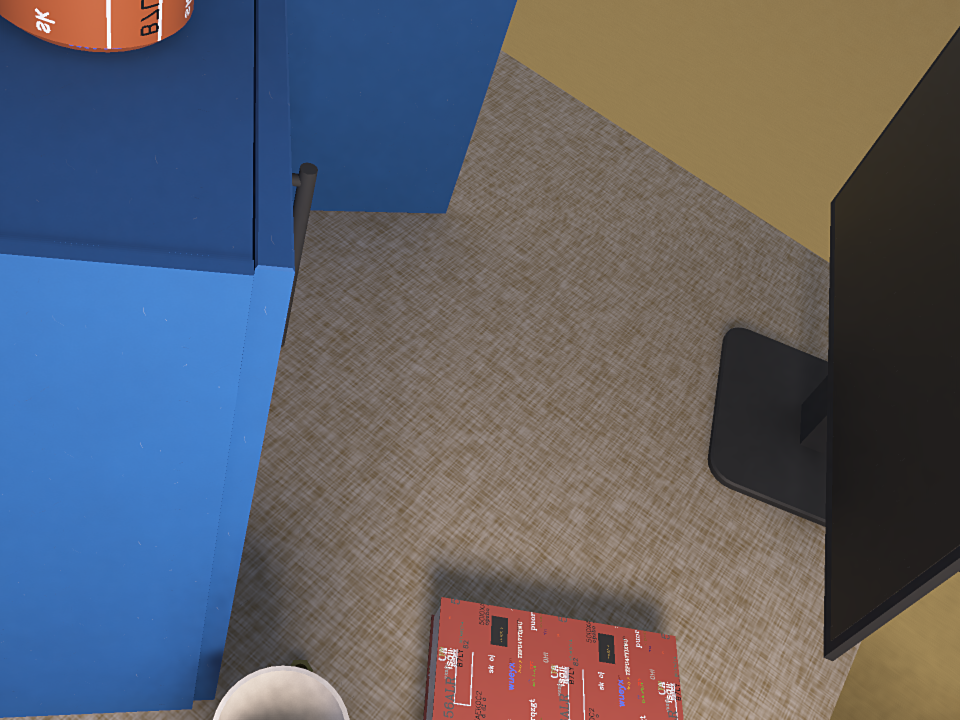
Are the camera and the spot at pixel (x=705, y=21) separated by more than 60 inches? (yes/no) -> Yes
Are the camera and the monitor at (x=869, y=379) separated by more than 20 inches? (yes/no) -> Yes
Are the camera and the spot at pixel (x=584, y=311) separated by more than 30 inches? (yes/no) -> Yes
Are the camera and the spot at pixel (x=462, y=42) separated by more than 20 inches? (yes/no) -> Yes
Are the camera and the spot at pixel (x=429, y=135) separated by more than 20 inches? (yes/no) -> Yes
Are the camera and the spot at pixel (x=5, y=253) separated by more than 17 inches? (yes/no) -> No
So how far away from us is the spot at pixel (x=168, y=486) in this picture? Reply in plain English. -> About 17.0 inches.
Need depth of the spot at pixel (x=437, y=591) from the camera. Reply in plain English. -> Somewhere near 29.9 inches.
